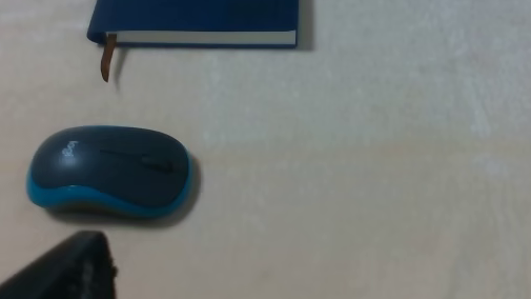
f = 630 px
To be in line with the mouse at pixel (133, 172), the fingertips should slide 12 cm to the left.
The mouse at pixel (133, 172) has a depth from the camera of 38 cm.
